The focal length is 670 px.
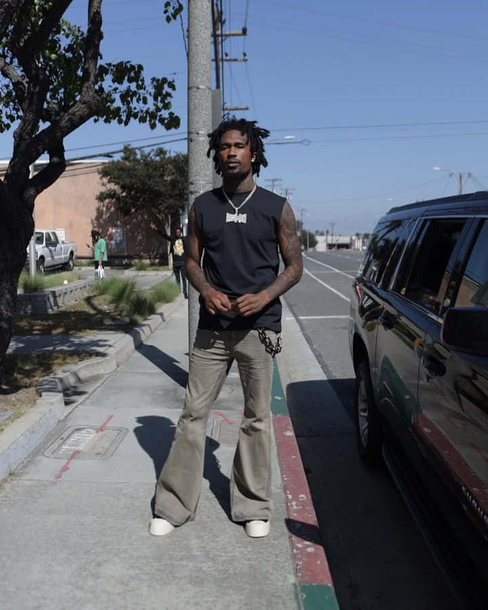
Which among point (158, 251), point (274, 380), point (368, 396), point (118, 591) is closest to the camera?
point (118, 591)

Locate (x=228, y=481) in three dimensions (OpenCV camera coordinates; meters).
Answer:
(-0.10, 1.14, 4.31)

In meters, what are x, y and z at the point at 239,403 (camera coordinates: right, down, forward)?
(-0.04, 0.96, 6.46)

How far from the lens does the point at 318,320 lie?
13383 mm

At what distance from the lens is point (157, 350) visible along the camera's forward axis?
9.45 m

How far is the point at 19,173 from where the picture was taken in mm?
5848

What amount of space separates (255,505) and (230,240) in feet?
4.69

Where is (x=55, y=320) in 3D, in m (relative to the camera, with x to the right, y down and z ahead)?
(-3.30, 0.28, 11.71)

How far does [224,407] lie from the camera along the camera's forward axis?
631cm

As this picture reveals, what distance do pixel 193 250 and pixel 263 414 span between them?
36.7 inches

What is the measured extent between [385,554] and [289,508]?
62 cm

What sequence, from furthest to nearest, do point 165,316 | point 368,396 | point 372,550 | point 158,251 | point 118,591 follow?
1. point 158,251
2. point 165,316
3. point 368,396
4. point 372,550
5. point 118,591

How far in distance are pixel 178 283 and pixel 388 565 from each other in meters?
15.5

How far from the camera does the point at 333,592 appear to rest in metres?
3.01

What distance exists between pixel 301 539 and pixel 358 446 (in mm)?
1880

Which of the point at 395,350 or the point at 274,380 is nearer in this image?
the point at 395,350

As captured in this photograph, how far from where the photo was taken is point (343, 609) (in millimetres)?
3320

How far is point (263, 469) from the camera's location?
3.55 m

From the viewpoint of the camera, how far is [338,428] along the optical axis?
6.23m

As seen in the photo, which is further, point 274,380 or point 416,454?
point 274,380

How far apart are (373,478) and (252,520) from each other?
1692mm

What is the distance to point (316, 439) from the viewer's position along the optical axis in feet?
19.4

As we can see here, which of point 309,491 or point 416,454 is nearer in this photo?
point 416,454
